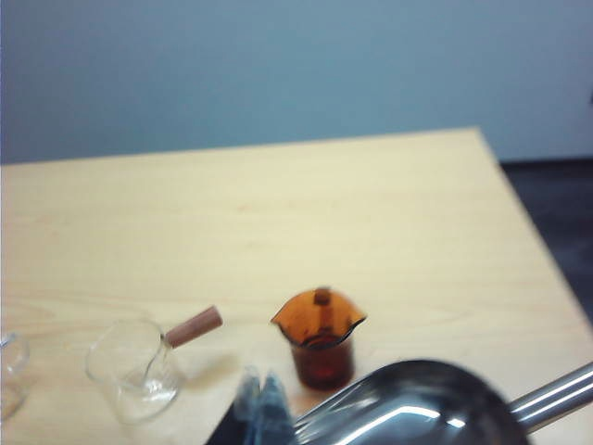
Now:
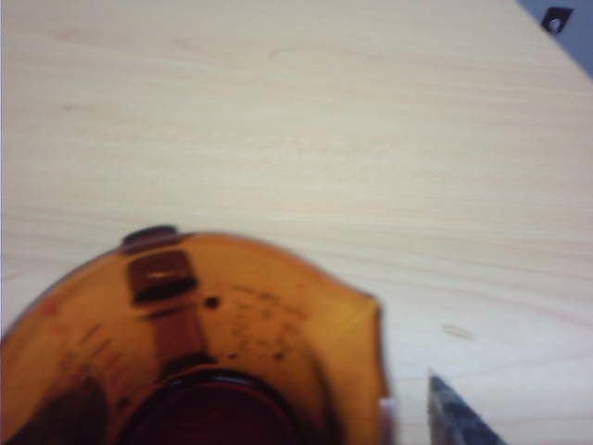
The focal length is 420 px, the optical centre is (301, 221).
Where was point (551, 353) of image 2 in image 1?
[433, 323]
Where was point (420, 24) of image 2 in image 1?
[410, 171]
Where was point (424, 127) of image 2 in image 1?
[401, 234]
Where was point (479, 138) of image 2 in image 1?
[427, 236]
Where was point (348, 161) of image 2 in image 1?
[362, 255]
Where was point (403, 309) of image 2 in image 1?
[377, 312]
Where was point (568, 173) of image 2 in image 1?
[469, 249]
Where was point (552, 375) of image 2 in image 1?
[431, 330]
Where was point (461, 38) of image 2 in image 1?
[433, 176]
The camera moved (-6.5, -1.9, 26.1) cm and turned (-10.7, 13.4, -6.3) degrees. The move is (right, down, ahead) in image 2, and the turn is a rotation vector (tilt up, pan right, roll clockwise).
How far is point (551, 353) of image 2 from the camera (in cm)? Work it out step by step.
Match in image 1: (433, 323)
Lens distortion: small
Without the rotation = (433, 323) rotated by (10.7, -13.4, 6.3) degrees = (322, 248)
Shift in x = 322 - 551 = -229 px
Pixels from centre = 322 - 301 = 21 px
Depth = (focal length * move right - pixels from centre * move ahead) / shift = (420 * (-6.5) - 21 * 26.1) / (-229) = (-2730 - 548.1) / (-229) = -3278.1 / (-229) = 14.3 cm
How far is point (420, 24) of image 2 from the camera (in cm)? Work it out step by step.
Match in image 1: (410, 171)
Lens distortion: small
Without the rotation = (410, 171) rotated by (10.7, -13.4, 6.3) degrees = (321, 99)
Shift in x = 321 - 420 = -99 px
Pixels from centre = 321 - 301 = 20 px
Depth = (focal length * move right - pixels from centre * move ahead) / shift = (420 * (-6.5) - 20 * 26.1) / (-99) = (-2730 - 522) / (-99) = -3252 / (-99) = 32.8 cm
